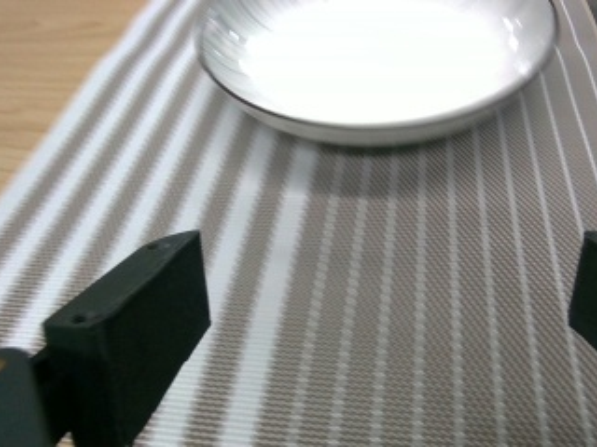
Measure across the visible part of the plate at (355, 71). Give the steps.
True size: about 14.7 cm
Opposite edges: (209, 73), (536, 73)
Size in the image = 536 - 209 = 327 px
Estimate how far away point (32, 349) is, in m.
0.148
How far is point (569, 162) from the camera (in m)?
0.185
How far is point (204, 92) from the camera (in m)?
0.231
